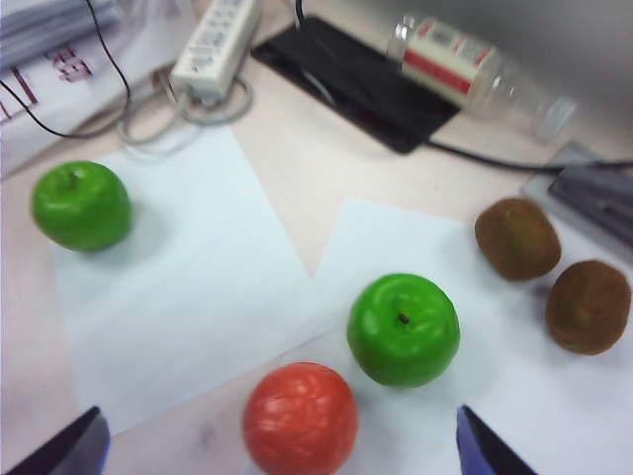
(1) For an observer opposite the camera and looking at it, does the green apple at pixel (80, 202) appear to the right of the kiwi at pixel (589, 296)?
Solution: Yes.
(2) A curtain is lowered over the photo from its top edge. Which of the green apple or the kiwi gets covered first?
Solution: The green apple.
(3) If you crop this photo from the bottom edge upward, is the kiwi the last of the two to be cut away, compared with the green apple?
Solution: No.
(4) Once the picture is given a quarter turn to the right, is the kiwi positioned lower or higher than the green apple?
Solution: Lower.
